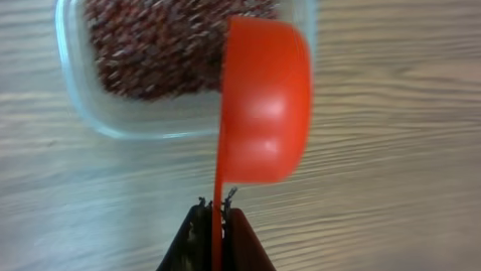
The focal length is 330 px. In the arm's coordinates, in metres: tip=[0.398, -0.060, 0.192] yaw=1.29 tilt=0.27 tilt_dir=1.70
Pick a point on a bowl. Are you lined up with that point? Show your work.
Bowl: pixel (181, 116)
Going straight down, the gripper lands at: (171, 82)
Offset right in the image ≈ 0.007 m
Offset up in the image ≈ -0.027 m
Image right, in the arm's axes = (cos(yaw), sin(yaw)) = (cos(1.29), sin(1.29)) = (0.277, 0.961)
Image up, in the arm's axes = (-sin(yaw), cos(yaw)) = (-0.961, 0.277)
Move = offset right * image right + offset up * image up = 0.007 * (0.277, 0.961) + (-0.027) * (-0.961, 0.277) = (0.028, -0.001) m
Goal = tip + move = (0.398, -0.060) + (0.028, -0.001) = (0.426, -0.061) m
Distance to move = sqrt(0.028^2 + (-0.001)^2) = 0.028 m
Lined up (within 0.02 m)? 0.028 >= 0.02, so no
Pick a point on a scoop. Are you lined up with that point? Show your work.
Scoop: pixel (266, 101)
Going straight down, the gripper lands at: (171, 82)
Offset right in the image ≈ 0.014 m
Offset up in the image ≈ 0.033 m, after correcting for the viewing angle (in raw pixels, the point is below the landing spot)
Image right, in the arm's axes = (cos(yaw), sin(yaw)) = (cos(1.29), sin(1.29)) = (0.277, 0.961)
Image up, in the arm's axes = (-sin(yaw), cos(yaw)) = (-0.961, 0.277)
Move = offset right * image right + offset up * image up = 0.014 * (0.277, 0.961) + 0.033 * (-0.961, 0.277) = (-0.028, 0.023) m
Goal = tip + move = (0.398, -0.060) + (-0.028, 0.023) = (0.370, -0.037) m
Distance to move = sqrt((-0.028)^2 + 0.023^2) = 0.036 m
Lined up (within 0.02 m)? 0.036 >= 0.02, so no
